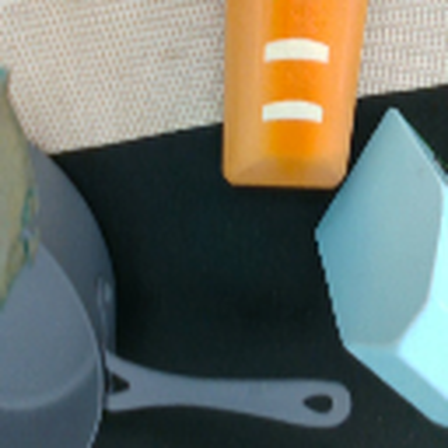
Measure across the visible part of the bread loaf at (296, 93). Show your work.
True size ≈ 4.6 cm
Edges: (227, 91), (356, 95)
Size in the image = √((356 - 227)² + (95 - 91)²) = 129 px
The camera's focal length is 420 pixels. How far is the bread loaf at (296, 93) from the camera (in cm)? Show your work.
Distance from the camera = focal length · true size / size in the image = 420 · 4.6 / 129 = 15.0 cm
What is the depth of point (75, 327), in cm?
19.7
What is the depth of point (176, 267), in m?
0.192
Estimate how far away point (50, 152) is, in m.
0.174
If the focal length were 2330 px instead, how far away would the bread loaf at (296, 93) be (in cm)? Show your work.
Distance from the camera = focal length · true size / size in the image = 2330 · 4.6 / 129 = 83.1 cm
